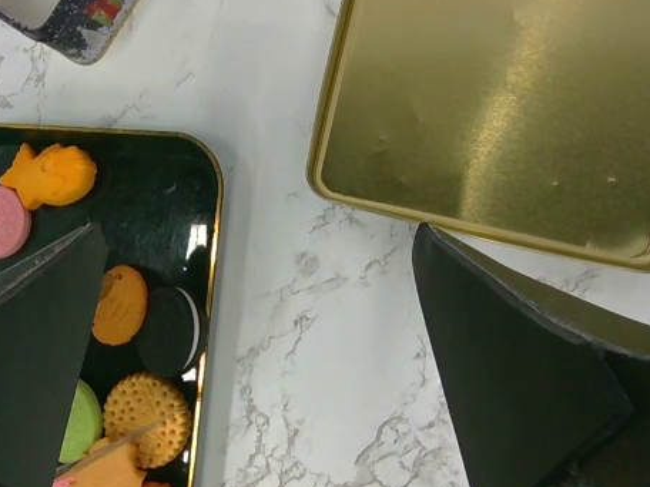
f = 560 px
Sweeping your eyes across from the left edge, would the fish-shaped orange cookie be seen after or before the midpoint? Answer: before
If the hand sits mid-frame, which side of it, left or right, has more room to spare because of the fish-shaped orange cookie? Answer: right
